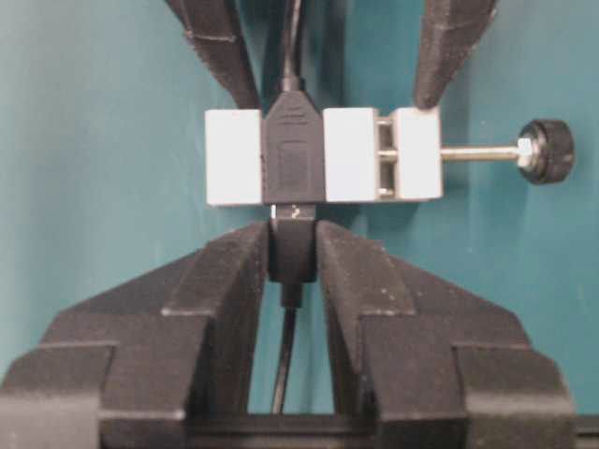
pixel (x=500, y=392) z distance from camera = 69 mm
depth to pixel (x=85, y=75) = 178 mm
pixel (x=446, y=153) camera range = 166 mm
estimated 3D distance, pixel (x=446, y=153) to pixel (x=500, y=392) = 106 mm
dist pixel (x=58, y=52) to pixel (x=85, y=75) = 10 mm
